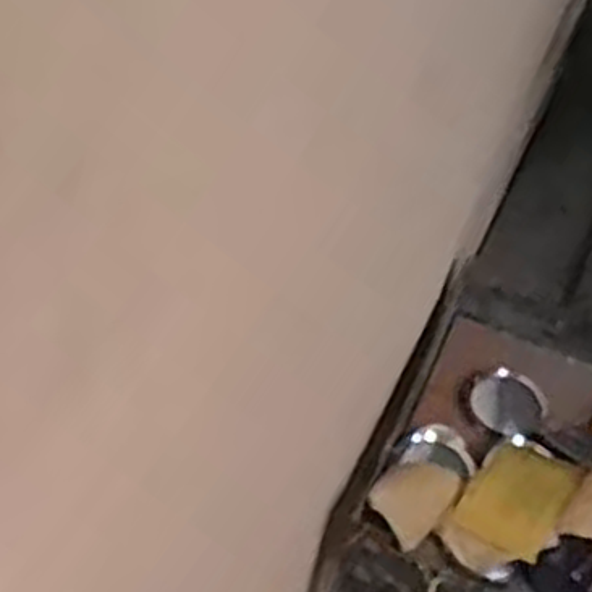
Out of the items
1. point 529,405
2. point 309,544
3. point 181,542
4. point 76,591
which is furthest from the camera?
point 529,405

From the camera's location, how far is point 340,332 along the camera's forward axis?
0.696m

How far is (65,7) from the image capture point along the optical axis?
0.385 m

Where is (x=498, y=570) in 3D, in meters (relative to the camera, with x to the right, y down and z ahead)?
(0.155, 0.209, 0.845)

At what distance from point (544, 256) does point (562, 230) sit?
4.9 cm

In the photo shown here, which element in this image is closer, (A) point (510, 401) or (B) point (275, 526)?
(B) point (275, 526)

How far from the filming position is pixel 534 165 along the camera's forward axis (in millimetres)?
1370

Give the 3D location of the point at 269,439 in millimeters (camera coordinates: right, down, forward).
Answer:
(-15, 83, 654)

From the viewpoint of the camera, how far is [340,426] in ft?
2.487

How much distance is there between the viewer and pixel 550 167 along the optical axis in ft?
4.475

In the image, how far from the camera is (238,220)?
556 millimetres

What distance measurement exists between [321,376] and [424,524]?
235 millimetres

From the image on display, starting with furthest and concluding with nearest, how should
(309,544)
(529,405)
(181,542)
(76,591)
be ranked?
(529,405)
(309,544)
(181,542)
(76,591)

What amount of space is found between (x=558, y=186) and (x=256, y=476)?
0.800m

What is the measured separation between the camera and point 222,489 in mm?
630

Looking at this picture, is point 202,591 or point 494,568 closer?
point 202,591

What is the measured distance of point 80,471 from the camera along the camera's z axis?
52.0 cm

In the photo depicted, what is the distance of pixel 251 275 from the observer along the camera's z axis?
1.898ft

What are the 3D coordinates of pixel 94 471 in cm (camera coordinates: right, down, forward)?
(-9.4, 8.2, 53.1)

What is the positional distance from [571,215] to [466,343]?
1.229 feet

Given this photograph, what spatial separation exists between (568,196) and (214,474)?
832mm

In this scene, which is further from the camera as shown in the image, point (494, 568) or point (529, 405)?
point (529, 405)

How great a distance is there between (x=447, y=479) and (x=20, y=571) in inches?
17.33
